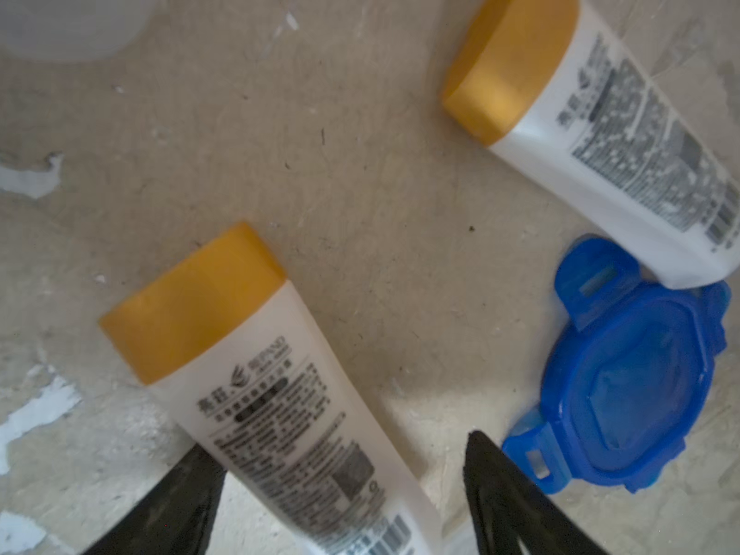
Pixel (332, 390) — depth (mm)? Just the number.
83
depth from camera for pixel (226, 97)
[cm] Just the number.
8.0
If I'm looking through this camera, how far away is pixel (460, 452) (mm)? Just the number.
130
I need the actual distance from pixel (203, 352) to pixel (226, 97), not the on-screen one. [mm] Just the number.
62
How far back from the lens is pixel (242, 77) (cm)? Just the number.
8.0
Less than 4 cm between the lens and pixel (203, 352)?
No.
